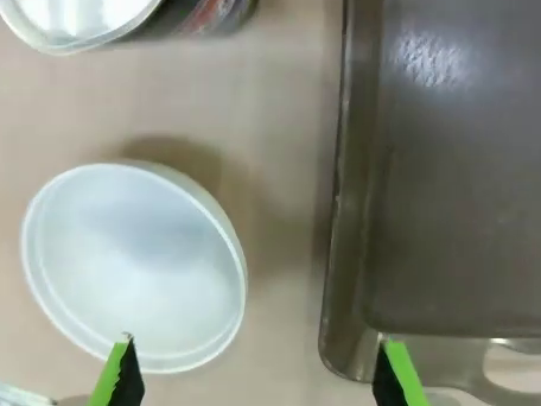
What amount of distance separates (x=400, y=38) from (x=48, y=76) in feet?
0.584

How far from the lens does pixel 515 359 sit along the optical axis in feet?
0.773

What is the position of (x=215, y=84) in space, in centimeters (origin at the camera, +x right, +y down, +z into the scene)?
(-2.6, -5.6, 19.7)

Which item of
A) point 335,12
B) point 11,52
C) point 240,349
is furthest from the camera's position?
point 240,349

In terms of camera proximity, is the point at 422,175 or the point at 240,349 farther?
the point at 240,349

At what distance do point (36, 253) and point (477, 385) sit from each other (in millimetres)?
278

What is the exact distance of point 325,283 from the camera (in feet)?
0.737

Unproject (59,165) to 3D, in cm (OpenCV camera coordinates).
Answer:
(-11.8, -2.2, 22.2)

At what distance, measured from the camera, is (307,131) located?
201 millimetres

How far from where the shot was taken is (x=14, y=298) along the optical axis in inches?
10.51

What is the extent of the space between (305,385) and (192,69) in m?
0.204

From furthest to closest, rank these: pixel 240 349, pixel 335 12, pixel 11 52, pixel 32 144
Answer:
pixel 240 349 > pixel 32 144 > pixel 11 52 > pixel 335 12

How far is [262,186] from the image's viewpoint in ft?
0.703

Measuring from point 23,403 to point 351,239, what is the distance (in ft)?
2.012

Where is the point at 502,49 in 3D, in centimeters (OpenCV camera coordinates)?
(10.8, -7.2, 17.2)

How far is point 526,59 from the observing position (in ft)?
0.564

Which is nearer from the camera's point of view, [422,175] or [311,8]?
[311,8]

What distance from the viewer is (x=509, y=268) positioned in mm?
213

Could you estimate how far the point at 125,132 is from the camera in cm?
21.1

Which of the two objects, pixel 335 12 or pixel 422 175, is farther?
pixel 422 175

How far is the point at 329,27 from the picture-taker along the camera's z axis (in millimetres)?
181

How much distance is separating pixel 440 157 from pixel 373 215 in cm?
4.4

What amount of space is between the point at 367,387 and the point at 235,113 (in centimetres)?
19.0
